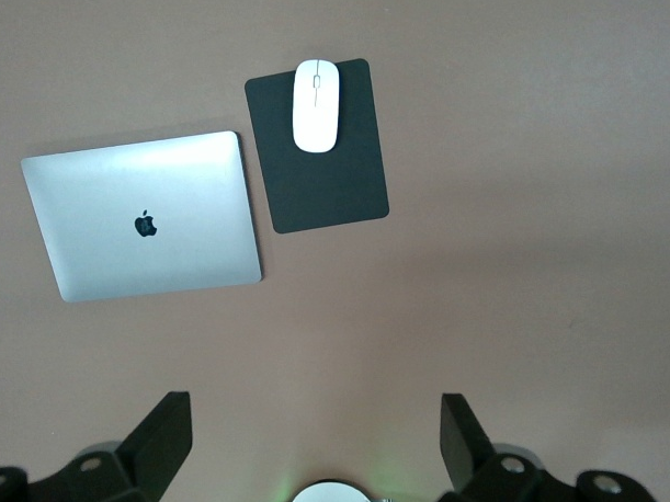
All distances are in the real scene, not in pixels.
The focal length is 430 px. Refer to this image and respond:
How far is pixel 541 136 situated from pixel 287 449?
609mm

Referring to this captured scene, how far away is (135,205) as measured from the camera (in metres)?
0.595

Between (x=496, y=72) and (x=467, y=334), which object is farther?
(x=467, y=334)

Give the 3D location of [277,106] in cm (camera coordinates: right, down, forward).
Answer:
(-7.5, -19.1, 56.4)

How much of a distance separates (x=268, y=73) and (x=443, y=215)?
30.1cm

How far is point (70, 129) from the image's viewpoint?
0.582 metres

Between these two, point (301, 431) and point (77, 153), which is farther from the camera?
point (301, 431)

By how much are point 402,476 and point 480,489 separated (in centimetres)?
68.8

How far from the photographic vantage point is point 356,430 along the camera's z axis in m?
0.678

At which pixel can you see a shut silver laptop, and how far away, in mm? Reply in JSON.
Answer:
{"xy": [143, 215], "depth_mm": 598}

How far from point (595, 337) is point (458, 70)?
0.436 meters

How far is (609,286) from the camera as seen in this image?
0.604 m

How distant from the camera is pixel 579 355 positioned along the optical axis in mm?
631

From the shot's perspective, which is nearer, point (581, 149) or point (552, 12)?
point (552, 12)

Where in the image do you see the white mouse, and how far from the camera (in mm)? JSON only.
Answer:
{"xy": [314, 105], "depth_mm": 540}

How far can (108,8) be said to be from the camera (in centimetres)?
54.3

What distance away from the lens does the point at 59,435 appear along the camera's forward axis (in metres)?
0.701

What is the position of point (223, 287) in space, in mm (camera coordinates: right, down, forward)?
(-164, 54, 627)

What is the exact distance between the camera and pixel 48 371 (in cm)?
67.3
